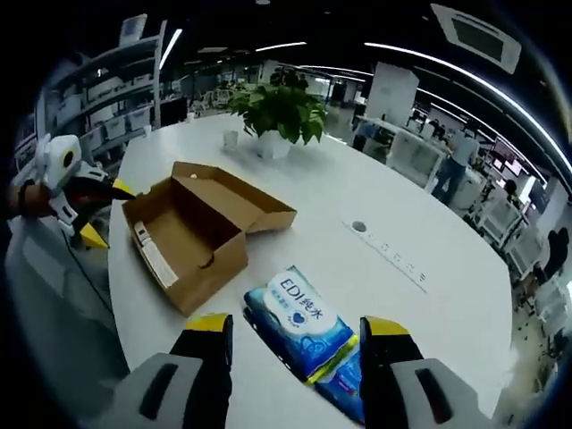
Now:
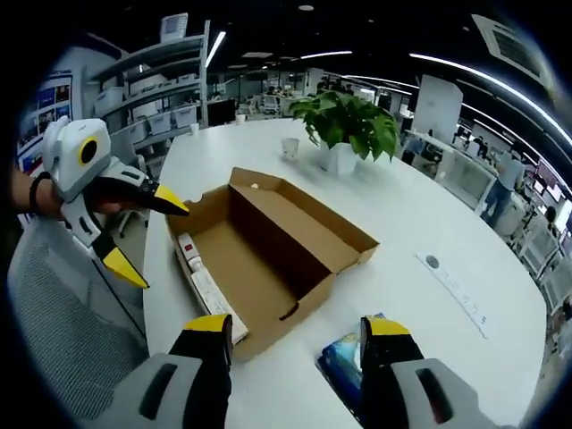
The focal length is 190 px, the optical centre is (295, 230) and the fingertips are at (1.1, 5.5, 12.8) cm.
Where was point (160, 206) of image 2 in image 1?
[117, 194]
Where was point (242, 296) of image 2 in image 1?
[177, 258]
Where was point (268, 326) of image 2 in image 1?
[194, 275]
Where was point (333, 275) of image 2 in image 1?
[243, 233]
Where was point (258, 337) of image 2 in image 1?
[188, 286]
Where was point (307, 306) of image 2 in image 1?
[227, 261]
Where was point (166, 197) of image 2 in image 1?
[120, 187]
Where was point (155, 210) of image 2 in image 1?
[114, 198]
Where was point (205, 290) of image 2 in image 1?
[151, 257]
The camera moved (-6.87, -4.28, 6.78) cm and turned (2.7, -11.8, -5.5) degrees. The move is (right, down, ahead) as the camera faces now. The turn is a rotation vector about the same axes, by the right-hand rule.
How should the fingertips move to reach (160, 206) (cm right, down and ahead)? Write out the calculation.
Match in image 1: (117, 194)
Lens distortion: too large to triangulate
Estimated depth: about 17.3 cm
Right of the camera: about -15.3 cm
Down from the camera: about -2.6 cm
From the fingertips = (right, down, depth) - fingertips = (-15.3, -2.6, 17.3) - (1.1, 5.5, 12.8) = (-16.4, -8.1, 4.5) cm
Would closing now pinch that exact spot? no
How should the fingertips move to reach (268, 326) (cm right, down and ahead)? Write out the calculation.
Match in image 1: (194, 275)
Lens distortion: too large to triangulate
Estimated depth: about 17.7 cm
Right of the camera: about -2.8 cm
Down from the camera: about 10.0 cm
From the fingertips = (right, down, depth) - fingertips = (-2.8, 10.0, 17.7) - (1.1, 5.5, 12.8) = (-3.9, 4.5, 4.9) cm
Would closing now pinch that exact spot? no
